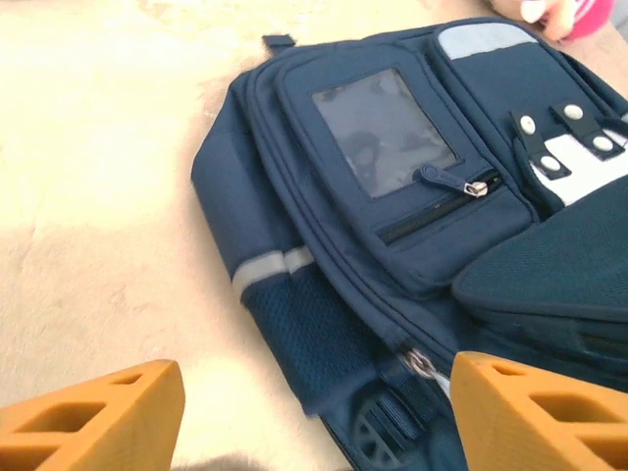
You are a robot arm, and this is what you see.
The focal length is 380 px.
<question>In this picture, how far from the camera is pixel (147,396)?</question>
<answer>7.7 cm</answer>
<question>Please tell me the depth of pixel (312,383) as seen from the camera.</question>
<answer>18.6 cm</answer>
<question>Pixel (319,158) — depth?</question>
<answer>21.9 cm</answer>
